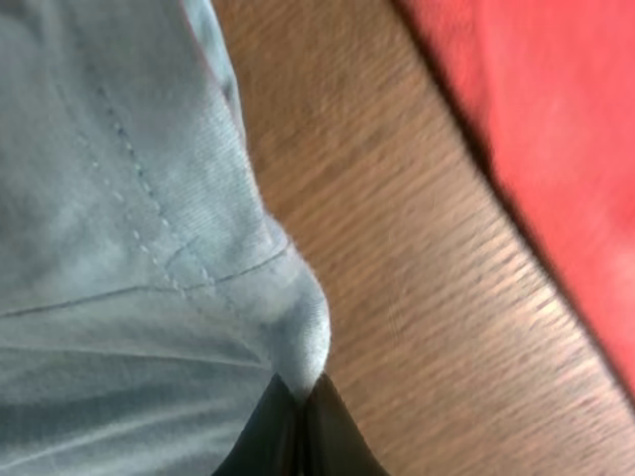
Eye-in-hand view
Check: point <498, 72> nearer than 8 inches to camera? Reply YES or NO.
YES.

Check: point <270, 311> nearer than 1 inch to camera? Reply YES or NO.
NO.

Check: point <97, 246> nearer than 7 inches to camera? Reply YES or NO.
YES.

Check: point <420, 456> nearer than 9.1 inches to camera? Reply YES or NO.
YES.

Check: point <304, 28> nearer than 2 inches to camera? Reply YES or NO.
NO.

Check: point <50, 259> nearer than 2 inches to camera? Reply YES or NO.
NO.

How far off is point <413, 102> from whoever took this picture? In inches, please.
Its depth is about 3.4 inches.

